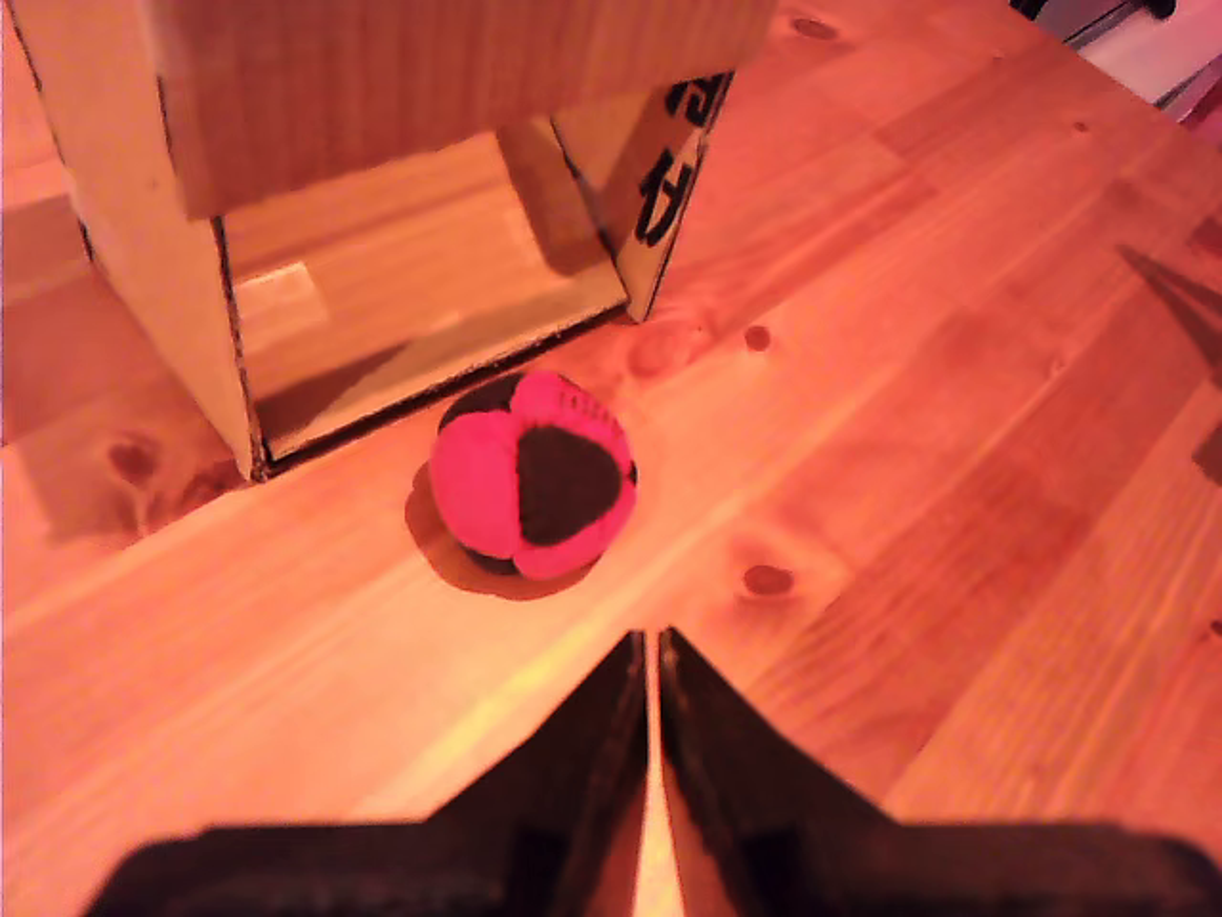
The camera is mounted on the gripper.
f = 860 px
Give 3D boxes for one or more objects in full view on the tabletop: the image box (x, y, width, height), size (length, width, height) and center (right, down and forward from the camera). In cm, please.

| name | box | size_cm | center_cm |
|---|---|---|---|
| red and black ball | [430, 371, 208, 210] | [5.5, 4.7, 4.3] | [-2.3, 0.9, 24.4] |

